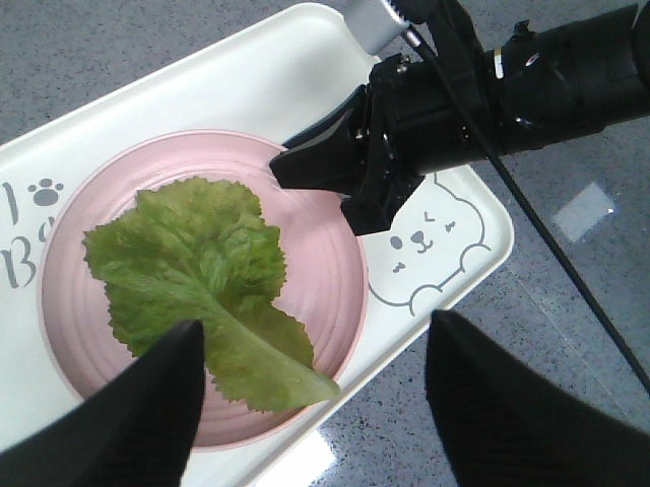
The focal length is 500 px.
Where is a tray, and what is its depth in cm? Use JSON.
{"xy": [260, 83], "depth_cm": 39.7}
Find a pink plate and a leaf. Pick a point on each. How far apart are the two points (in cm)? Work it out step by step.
Pink plate: pixel (326, 288), depth ≈ 35.6 cm
Leaf: pixel (195, 254), depth ≈ 32.0 cm
Gap across the image ≈ 8.8 cm
Depth gap = 35.6 − 32.0 = 3.6 cm
Total distance = √(gap across the image² + depth gap²) = √(8.8² + 3.6²) = 9.5 cm
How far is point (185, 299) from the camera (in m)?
0.31
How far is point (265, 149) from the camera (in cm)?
37.7
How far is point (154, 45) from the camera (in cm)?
39.3
